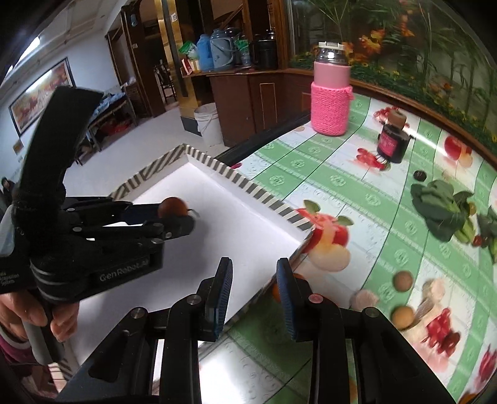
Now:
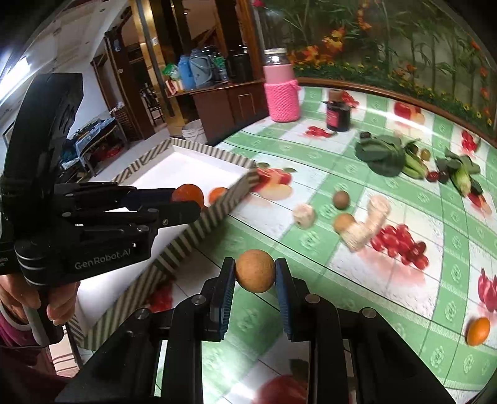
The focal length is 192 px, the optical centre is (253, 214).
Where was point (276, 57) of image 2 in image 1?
[332, 54]
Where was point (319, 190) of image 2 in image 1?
[379, 259]
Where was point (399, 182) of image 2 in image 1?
[450, 249]
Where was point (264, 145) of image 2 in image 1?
[309, 170]
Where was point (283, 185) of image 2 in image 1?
[339, 246]
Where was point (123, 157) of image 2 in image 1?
[130, 134]
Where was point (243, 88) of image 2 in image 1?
[266, 76]
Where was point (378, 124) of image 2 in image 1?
[427, 156]
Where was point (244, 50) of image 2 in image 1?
[271, 36]
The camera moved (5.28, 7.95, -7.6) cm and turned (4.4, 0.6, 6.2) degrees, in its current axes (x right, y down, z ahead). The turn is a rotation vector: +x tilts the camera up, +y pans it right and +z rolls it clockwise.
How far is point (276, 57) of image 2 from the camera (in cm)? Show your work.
Match in image 1: (332, 54)
Lens distortion: too large to triangulate
Depth ≈ 31.5 cm
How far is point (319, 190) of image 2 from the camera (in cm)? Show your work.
Match in image 1: (379, 259)
Lens distortion: too large to triangulate
Depth ≈ 24.5 cm
